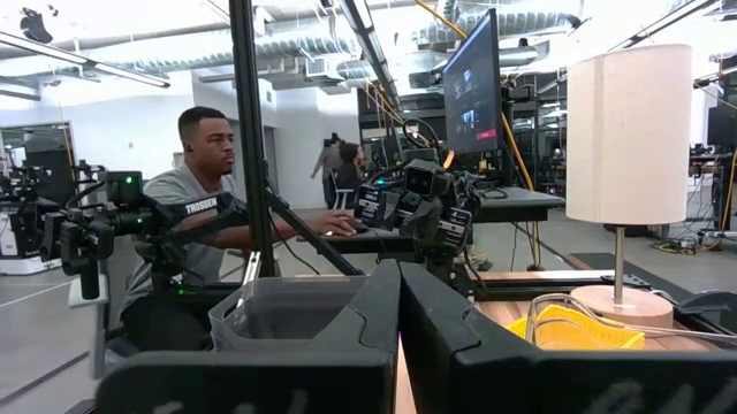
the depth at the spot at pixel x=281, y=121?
5.54m
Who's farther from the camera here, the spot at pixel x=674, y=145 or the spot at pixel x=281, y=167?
the spot at pixel x=281, y=167
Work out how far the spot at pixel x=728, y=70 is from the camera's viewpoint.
3.62m
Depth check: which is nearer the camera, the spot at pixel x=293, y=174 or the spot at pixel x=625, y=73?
the spot at pixel x=625, y=73
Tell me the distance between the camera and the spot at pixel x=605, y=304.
0.59m
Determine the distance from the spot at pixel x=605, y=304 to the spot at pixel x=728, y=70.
4.64m
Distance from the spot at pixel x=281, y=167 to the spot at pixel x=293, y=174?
0.22m
